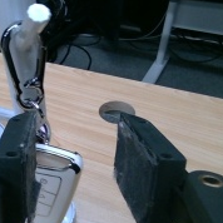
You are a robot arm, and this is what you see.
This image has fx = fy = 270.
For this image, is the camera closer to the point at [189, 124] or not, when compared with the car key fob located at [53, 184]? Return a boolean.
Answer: false
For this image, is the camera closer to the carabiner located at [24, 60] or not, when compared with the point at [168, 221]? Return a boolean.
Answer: false
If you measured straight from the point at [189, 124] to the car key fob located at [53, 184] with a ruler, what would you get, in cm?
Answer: 26.3 cm
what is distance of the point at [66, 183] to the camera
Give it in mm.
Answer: 152 mm
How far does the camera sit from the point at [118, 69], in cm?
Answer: 173.1 cm
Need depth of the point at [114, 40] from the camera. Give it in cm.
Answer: 169.7 cm
